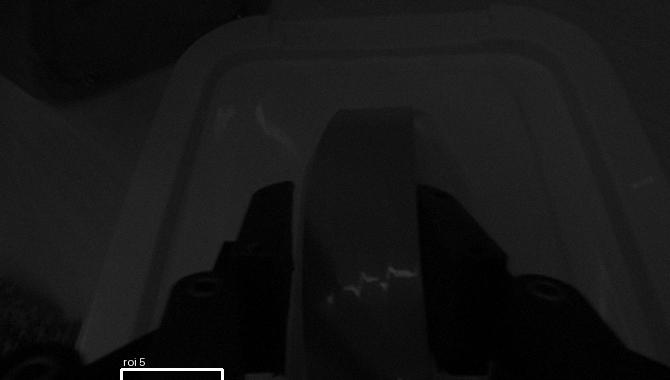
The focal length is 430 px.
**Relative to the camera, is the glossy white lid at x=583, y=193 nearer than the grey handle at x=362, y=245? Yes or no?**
no

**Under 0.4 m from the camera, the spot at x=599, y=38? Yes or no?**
yes

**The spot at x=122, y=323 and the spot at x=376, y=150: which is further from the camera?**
the spot at x=122, y=323

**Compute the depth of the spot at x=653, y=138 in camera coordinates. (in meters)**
about 0.159 m

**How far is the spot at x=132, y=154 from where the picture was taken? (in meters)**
about 0.175 m

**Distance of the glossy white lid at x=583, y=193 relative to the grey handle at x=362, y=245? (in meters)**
about 0.101 m

